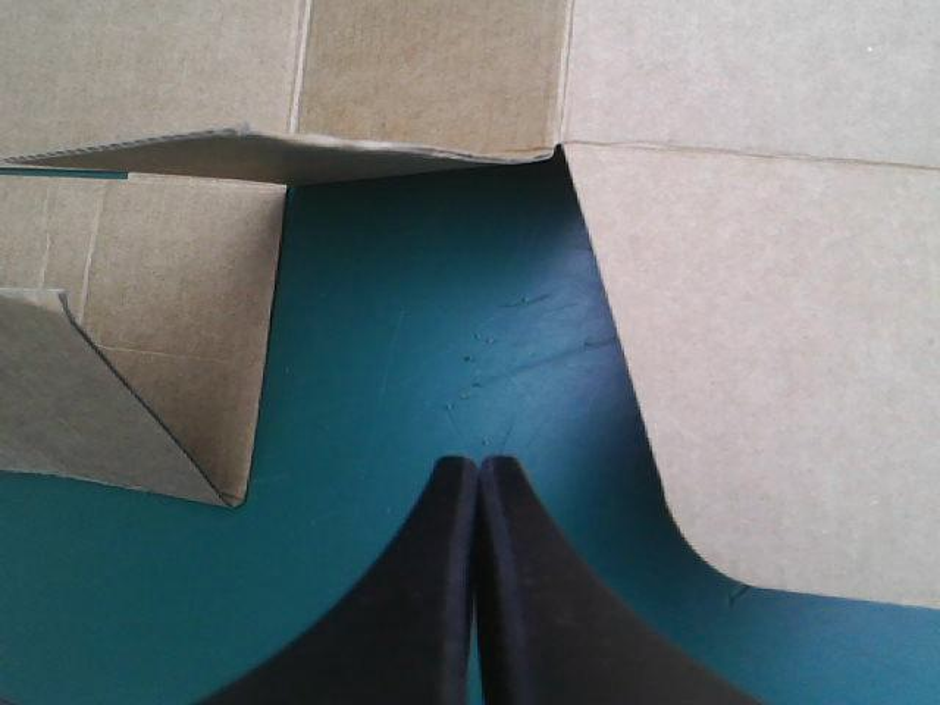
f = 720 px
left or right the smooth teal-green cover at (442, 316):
left
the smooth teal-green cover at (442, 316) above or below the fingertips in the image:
above
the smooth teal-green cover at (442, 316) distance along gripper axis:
12cm
